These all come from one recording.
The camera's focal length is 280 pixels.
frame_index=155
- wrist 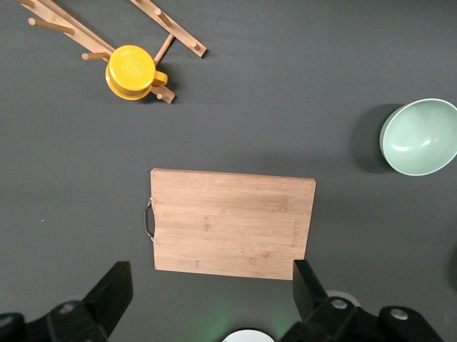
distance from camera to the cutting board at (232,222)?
58.0 centimetres
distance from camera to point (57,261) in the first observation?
64.8 centimetres
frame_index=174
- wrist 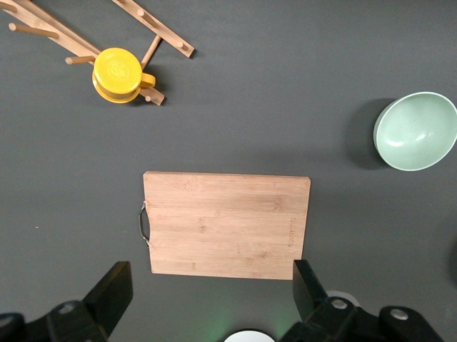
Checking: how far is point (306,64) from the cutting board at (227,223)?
34.2 centimetres
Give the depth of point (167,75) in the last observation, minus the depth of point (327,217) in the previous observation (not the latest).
-7.9 centimetres
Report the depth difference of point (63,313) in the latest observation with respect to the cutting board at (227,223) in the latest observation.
-47.3 centimetres
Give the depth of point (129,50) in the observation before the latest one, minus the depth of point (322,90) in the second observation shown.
-9.4 centimetres
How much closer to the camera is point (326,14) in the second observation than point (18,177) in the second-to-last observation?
12.5 centimetres
